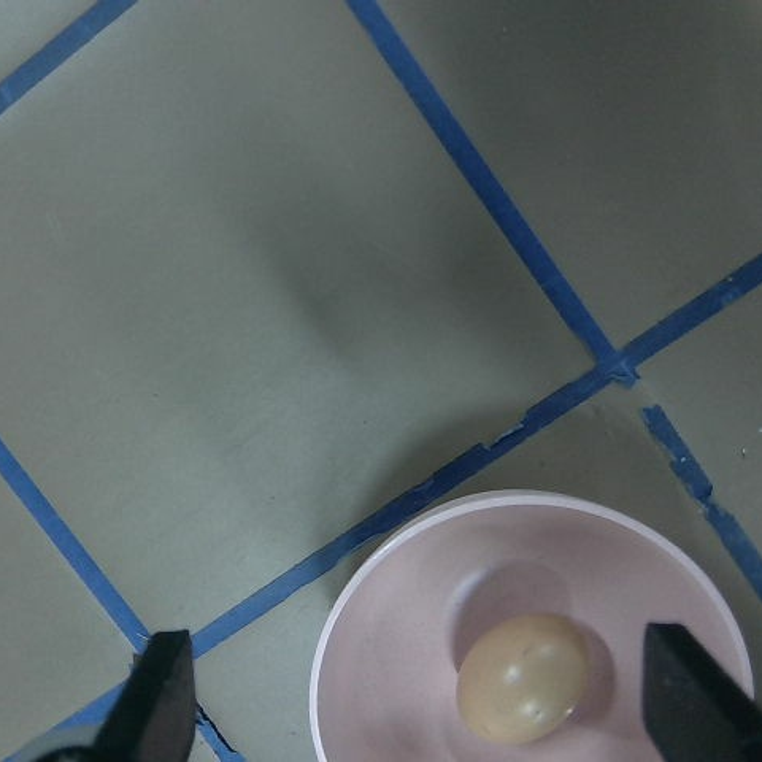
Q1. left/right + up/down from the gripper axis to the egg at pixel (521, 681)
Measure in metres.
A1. 0.050 to the right / 0.066 down

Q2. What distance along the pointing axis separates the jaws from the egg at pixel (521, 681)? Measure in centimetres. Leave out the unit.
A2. 10.7

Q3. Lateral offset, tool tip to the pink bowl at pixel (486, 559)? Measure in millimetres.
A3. 41 to the right

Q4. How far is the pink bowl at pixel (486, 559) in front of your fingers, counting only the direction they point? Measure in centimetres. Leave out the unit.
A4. 13.6

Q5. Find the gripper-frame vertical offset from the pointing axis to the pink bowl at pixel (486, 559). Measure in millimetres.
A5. 29 down

